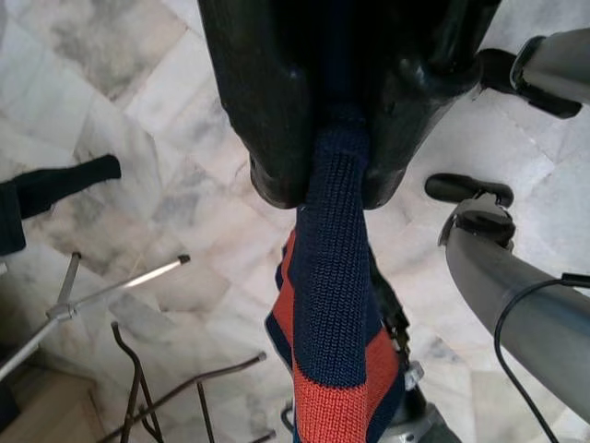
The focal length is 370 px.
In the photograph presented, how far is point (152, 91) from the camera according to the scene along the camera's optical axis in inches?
35.90

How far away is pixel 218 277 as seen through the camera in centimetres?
111.8

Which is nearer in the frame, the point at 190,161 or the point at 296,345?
the point at 296,345

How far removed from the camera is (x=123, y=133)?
97.9cm

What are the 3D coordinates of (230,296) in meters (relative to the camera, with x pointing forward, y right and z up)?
(1.141, -0.200, -0.210)

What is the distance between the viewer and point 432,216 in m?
0.88

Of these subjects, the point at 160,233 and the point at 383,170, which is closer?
the point at 383,170

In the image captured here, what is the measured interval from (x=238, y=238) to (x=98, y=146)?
0.46 metres

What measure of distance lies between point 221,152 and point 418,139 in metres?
0.91

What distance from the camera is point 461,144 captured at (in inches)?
31.20

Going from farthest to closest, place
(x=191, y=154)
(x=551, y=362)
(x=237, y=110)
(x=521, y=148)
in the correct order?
(x=191, y=154)
(x=521, y=148)
(x=551, y=362)
(x=237, y=110)

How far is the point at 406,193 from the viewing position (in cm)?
87.2

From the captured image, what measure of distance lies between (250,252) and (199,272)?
19.0 centimetres

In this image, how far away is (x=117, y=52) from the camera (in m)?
0.90

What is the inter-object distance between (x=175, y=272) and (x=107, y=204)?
0.28m

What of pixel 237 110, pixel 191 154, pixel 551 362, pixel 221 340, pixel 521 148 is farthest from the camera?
pixel 221 340

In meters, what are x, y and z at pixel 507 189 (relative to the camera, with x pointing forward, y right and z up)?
(0.804, 0.465, 0.086)

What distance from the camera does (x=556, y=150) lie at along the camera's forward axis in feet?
2.50

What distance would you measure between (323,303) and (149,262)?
3.870 ft

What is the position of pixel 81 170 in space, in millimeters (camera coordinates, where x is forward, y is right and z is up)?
(853, -499, 136)

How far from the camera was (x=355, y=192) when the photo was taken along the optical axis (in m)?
0.07

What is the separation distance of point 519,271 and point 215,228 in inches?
32.13

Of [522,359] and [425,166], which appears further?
[425,166]
